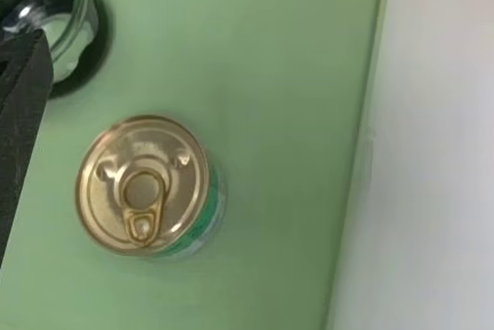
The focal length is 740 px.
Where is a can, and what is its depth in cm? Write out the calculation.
Position in the image: (151, 186)
Edge pixels: (150, 115), (150, 256)
Size in the image = 256 - 115 = 141 px
True size ≈ 6.5 cm
Distance from the camera = focal length × true size / size in the image = 740 × 6.5 / 141 = 34.1 cm
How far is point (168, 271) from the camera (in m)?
0.360
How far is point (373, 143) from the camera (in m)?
0.363
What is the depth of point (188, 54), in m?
0.402
